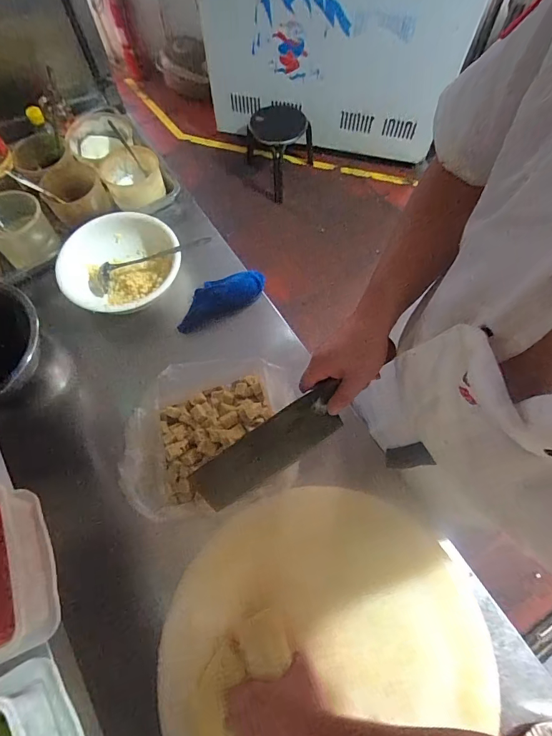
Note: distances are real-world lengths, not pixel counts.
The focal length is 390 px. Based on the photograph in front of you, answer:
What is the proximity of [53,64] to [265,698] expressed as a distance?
1.473 m

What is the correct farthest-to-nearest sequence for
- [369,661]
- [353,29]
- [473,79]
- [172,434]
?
[353,29], [172,434], [369,661], [473,79]

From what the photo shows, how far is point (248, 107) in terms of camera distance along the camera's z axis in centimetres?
196.2

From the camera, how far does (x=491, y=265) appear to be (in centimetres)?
32.1

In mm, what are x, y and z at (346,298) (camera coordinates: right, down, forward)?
(350, -340, 1916)

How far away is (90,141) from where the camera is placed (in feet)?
3.236

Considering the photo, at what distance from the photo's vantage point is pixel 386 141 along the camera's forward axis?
1927mm

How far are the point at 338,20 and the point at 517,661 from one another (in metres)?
2.110

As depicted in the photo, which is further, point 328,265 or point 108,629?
point 328,265

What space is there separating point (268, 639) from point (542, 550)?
38.3 centimetres

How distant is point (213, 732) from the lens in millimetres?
511

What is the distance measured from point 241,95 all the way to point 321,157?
1.604ft

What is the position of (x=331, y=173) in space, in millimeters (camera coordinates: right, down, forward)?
(291, -1013, 2023)

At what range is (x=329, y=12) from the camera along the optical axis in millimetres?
1548

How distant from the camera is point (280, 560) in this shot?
1.943 feet

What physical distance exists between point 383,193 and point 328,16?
0.751 meters

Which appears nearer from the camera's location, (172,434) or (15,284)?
(172,434)

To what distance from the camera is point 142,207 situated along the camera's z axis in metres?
0.928

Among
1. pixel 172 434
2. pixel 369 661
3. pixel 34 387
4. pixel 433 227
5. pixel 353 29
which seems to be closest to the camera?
pixel 433 227

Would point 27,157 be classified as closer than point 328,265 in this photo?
Yes

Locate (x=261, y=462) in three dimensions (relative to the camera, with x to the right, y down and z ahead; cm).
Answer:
(-1.9, 12.7, 52.4)

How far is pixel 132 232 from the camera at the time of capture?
880 mm

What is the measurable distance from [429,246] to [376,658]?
1.874 feet
